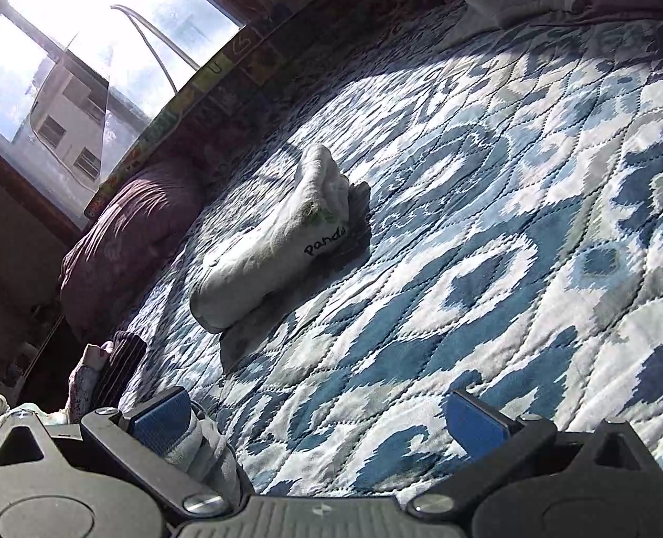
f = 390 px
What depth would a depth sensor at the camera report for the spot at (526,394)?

0.146 m

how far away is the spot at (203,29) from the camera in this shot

1.457 m

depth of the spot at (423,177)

0.355 m

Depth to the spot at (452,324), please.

0.208 m

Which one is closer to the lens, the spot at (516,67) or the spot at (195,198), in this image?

the spot at (516,67)

